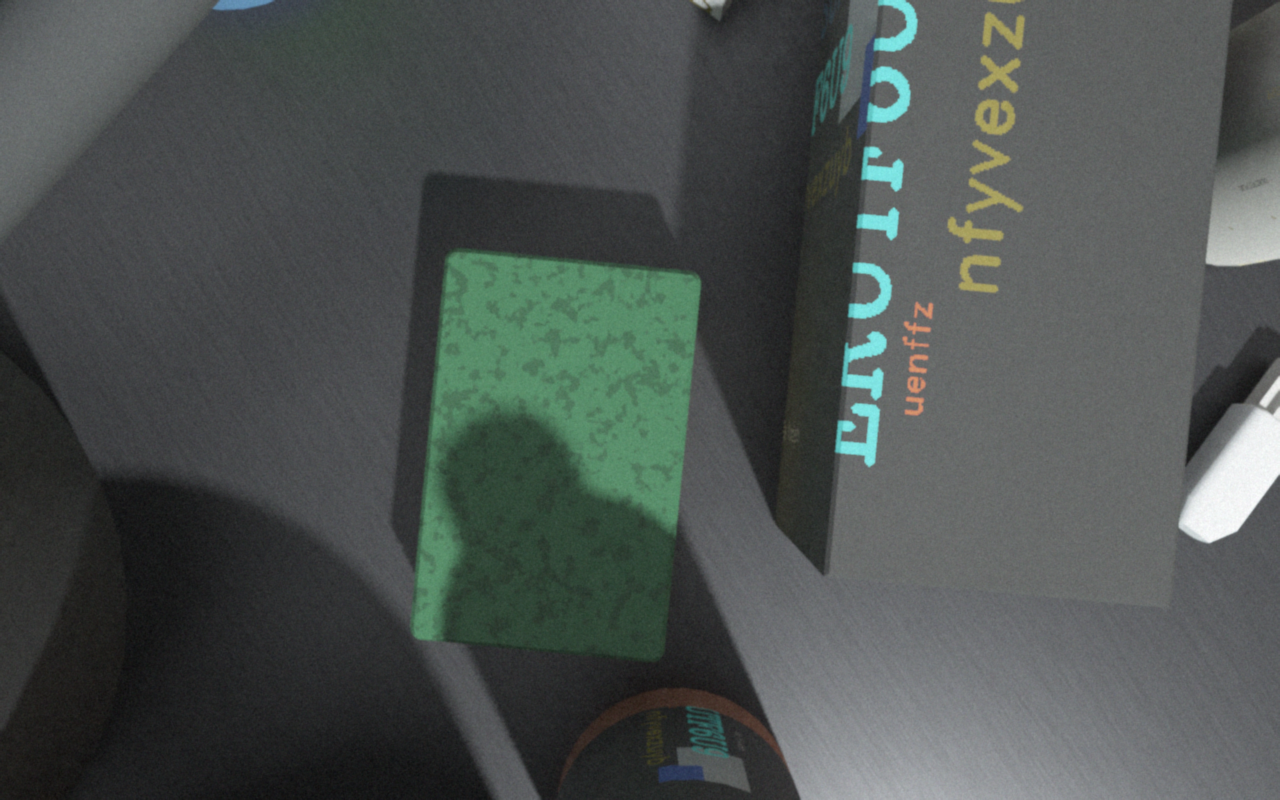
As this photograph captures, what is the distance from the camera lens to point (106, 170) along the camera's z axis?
26.7cm

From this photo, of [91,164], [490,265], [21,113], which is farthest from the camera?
[91,164]

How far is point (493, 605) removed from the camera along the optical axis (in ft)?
0.799

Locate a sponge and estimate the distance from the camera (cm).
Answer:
(555,454), 24.3 cm

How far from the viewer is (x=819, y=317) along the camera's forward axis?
0.751 feet

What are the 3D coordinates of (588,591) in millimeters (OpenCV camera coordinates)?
(-12, 43, 244)

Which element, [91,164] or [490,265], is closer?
[490,265]

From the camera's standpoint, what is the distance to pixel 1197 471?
0.259 m

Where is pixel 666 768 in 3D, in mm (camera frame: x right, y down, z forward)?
(5, 73, 214)

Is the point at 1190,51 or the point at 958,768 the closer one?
the point at 1190,51

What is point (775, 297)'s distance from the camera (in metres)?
0.268

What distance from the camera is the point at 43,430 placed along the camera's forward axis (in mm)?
255

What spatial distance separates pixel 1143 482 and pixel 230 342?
20.9cm

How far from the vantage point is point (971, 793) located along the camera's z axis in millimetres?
270

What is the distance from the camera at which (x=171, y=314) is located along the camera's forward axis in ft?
0.879

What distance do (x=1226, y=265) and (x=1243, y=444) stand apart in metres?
0.044

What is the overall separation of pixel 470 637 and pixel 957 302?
129 mm

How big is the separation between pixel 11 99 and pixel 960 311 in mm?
159
